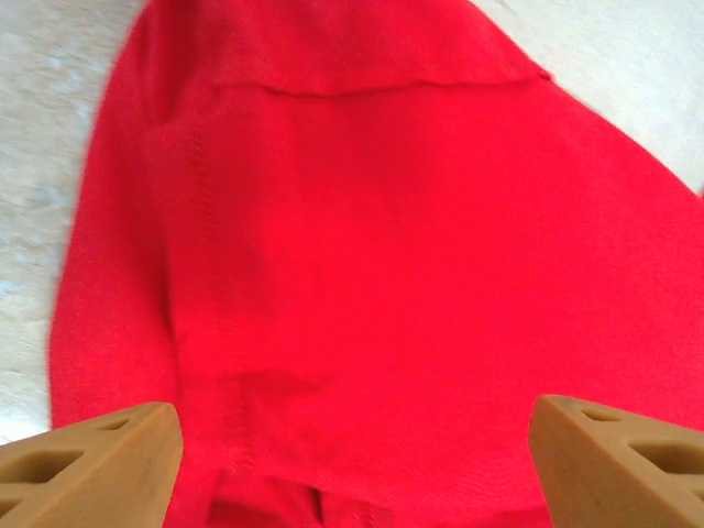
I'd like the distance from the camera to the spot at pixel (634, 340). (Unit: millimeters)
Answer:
189 millimeters
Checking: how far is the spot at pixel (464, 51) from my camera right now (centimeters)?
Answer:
16.1 centimeters
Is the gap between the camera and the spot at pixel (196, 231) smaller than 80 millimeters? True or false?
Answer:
False
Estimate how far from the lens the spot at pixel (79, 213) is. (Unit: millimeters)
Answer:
132 millimeters
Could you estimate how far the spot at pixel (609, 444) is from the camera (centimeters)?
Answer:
6.9 centimeters
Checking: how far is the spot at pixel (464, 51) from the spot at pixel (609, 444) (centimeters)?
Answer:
14.3 centimeters
